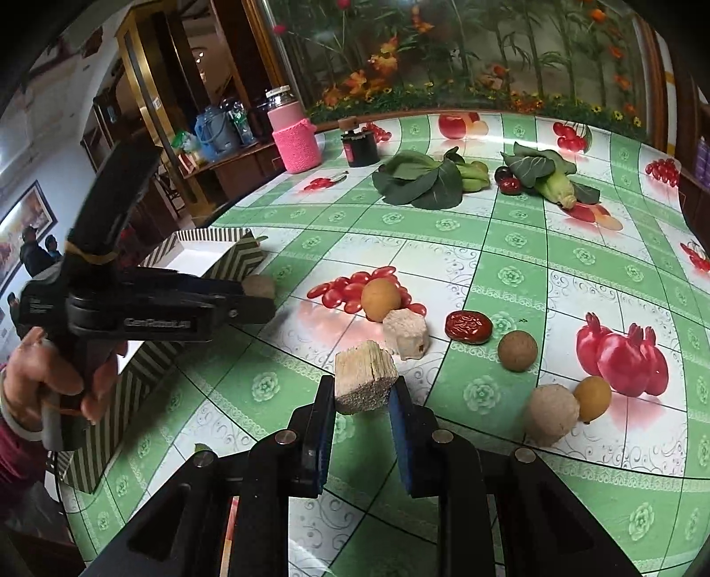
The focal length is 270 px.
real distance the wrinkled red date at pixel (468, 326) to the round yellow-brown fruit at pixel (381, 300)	0.06 m
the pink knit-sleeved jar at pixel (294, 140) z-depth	0.43 m
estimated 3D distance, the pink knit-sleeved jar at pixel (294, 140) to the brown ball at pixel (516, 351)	0.51 m
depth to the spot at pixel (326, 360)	0.17 m
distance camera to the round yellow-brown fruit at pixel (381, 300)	0.17 m
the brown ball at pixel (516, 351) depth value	0.13 m
